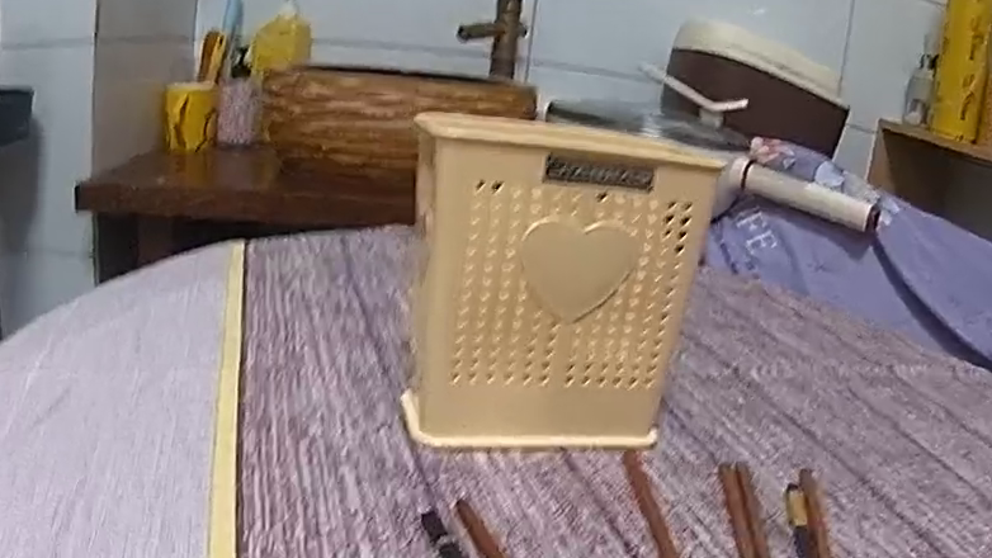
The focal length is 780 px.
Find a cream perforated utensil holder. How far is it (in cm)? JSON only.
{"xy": [560, 239], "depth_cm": 34.3}
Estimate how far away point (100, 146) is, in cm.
95.1
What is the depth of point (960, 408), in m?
0.497
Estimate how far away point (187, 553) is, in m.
0.287
